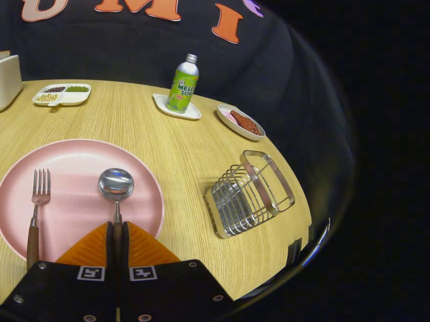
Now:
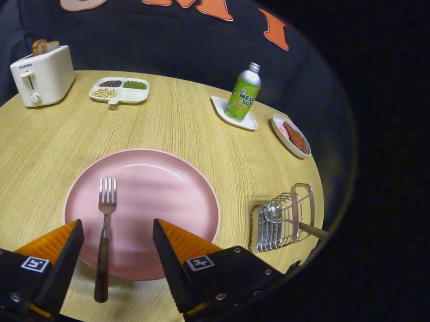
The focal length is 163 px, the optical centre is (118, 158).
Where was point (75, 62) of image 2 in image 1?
[24, 73]
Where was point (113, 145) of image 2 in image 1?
[49, 142]
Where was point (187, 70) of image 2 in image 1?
[131, 74]
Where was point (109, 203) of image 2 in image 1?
[42, 193]
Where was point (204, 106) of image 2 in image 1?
[145, 102]
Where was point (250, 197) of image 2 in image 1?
[199, 179]
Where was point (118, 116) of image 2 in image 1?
[58, 117]
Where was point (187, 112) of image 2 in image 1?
[126, 109]
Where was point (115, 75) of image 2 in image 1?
[60, 82]
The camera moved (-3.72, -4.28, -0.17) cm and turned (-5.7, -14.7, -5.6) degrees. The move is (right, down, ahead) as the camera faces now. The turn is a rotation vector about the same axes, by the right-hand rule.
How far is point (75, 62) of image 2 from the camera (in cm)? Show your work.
Match in image 1: (24, 73)
Lens distortion: too large to triangulate
Depth ≈ 63.4 cm
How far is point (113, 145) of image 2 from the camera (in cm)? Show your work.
Match in image 1: (49, 142)
Lens distortion: too large to triangulate
Depth ≈ 28.9 cm
